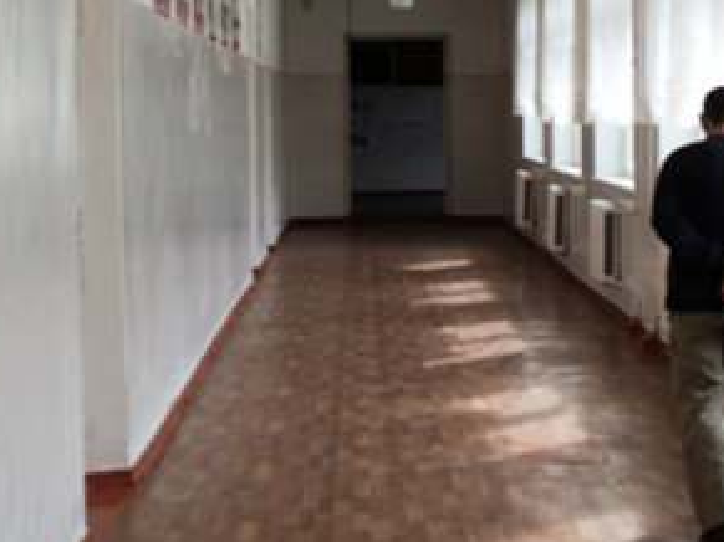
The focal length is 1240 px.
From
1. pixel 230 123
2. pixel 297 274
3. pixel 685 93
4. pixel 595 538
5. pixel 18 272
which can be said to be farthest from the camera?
pixel 297 274

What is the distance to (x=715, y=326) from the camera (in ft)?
14.0

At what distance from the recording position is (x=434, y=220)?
1788cm

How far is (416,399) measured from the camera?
22.2ft

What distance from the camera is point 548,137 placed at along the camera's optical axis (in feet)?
44.3

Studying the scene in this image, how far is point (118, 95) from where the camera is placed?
509cm

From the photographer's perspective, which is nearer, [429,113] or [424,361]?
[424,361]

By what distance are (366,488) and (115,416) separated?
108cm

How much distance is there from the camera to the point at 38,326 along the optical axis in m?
3.72

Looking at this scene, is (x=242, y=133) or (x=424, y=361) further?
(x=242, y=133)

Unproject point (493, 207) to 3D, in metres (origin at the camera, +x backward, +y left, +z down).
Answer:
(-17.77, -1.91, -0.92)

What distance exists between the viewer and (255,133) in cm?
1220

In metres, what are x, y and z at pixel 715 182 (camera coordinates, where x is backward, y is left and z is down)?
(-4.22, -1.23, -0.31)

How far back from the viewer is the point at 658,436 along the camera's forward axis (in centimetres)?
586

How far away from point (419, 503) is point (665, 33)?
398 cm

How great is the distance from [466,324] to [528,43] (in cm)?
630

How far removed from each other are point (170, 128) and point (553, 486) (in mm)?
2746

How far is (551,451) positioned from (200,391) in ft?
7.57

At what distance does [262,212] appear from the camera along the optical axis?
1310 cm

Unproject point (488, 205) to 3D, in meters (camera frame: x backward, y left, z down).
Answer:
(-17.76, -1.83, -0.95)

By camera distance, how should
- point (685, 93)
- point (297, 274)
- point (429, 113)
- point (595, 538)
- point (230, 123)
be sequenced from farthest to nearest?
point (429, 113) → point (297, 274) → point (230, 123) → point (685, 93) → point (595, 538)

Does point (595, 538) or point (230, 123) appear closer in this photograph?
point (595, 538)

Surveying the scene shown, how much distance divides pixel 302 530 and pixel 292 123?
522 inches
